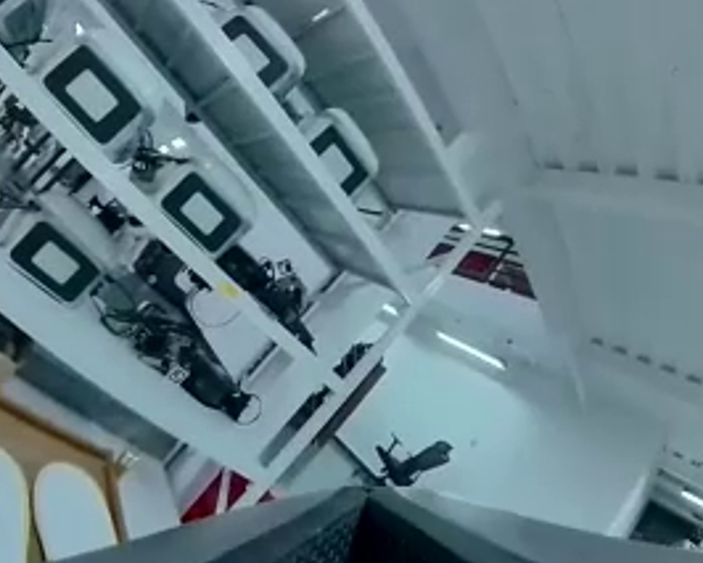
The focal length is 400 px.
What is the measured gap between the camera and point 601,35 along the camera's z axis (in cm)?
151.9

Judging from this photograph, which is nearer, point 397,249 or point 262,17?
point 262,17

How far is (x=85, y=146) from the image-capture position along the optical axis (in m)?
0.801

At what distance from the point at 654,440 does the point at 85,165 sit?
535.8cm

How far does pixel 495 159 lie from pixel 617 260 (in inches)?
47.36

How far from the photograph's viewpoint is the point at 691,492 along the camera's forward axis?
3856mm

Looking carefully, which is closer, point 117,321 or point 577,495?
point 117,321

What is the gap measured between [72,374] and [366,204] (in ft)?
5.183

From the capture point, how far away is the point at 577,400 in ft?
14.724

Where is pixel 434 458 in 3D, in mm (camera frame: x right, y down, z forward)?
(997, 2129, 4498)

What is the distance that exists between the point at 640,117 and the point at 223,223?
2021mm

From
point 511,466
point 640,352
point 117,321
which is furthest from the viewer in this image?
point 511,466

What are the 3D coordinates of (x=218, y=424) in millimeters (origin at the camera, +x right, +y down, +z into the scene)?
(-493, 525, 1386)

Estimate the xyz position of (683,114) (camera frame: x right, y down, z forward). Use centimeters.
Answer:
(155.7, -80.1, 149.0)

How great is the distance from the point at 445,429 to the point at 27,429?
17.371 feet

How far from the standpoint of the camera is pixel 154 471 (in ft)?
5.104

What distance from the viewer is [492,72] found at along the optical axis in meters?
2.093

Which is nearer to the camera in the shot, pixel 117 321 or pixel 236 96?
pixel 236 96

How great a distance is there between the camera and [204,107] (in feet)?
4.630

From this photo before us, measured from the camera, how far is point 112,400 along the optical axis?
4.959ft

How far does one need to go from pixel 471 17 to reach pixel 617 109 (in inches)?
36.05

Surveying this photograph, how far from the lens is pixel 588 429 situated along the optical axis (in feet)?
13.747

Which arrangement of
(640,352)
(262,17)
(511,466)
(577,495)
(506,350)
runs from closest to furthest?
(262,17)
(640,352)
(577,495)
(511,466)
(506,350)
